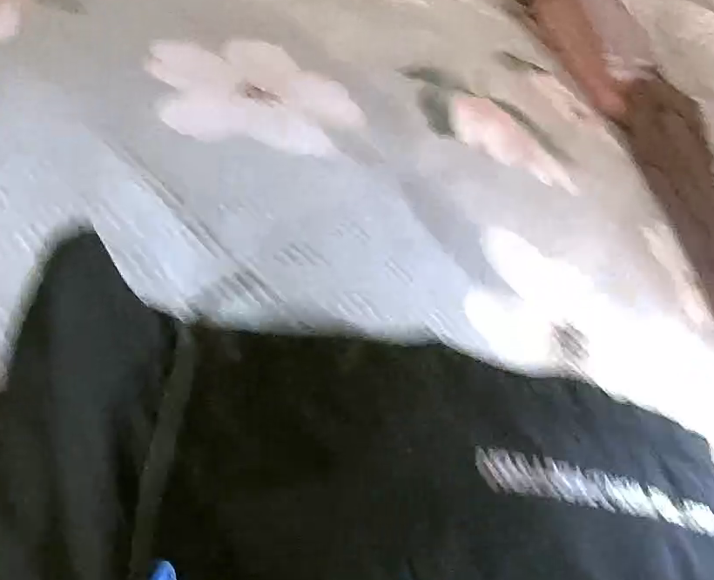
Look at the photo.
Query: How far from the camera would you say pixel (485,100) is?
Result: 66.6 cm
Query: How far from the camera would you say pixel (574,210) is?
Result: 58.7 cm
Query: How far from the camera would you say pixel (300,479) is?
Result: 17.5 cm
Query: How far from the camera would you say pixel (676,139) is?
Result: 79.7 cm
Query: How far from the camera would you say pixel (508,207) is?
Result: 51.0 cm
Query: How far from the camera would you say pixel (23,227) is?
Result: 27.4 cm
